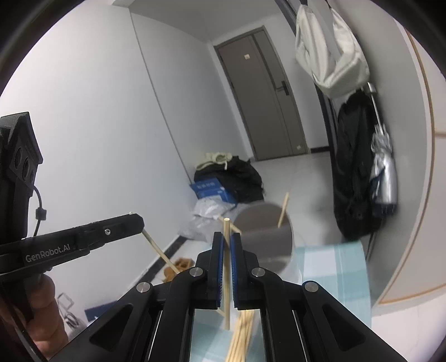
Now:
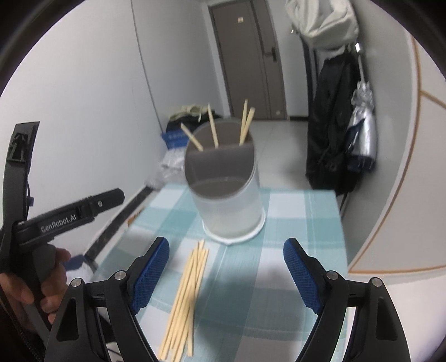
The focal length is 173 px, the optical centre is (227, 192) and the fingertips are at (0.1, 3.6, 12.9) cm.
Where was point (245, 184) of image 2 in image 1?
[287, 263]
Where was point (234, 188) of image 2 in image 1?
[278, 268]
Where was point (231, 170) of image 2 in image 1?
[273, 251]
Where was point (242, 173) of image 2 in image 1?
[284, 253]
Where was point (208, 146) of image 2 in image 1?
[249, 229]
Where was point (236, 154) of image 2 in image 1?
[277, 238]
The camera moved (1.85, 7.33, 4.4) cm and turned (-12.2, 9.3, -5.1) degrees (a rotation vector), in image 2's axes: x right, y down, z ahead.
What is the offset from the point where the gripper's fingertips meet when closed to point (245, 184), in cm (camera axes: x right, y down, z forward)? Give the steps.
Same point in image 1: (287, 263)
Lens distortion: too large to triangulate
Depth by eye ≈ 22.0 cm
Right of the camera = (x − centre x) × depth ÷ focal length = (245 − 227) × 22.0 ÷ 173 = 2.3 cm
Down from the camera = (y − centre y) × depth ÷ focal length = (184 − 192) × 22.0 ÷ 173 = -1.0 cm
From the fingertips = (right, down, depth) − fingertips = (2.3, -1.0, 22.0) − (0.1, 3.6, 12.9) = (2.2, -4.6, 9.1) cm
Is that point where the fingertips would close? no
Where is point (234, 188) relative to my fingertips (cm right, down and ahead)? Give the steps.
Same point in image 1: (278, 268)
Lens distortion: too large to triangulate
Depth by eye ≈ 22.7 cm
Right of the camera = (x − centre x) × depth ÷ focal length = (234 − 227) × 22.7 ÷ 173 = 0.9 cm
Down from the camera = (y − centre y) × depth ÷ focal length = (188 − 192) × 22.7 ÷ 173 = -0.5 cm
From the fingertips = (right, down, depth) − fingertips = (0.9, -0.5, 22.7) − (0.1, 3.6, 12.9) = (0.8, -4.1, 9.8) cm
Is that point where the fingertips would close? no
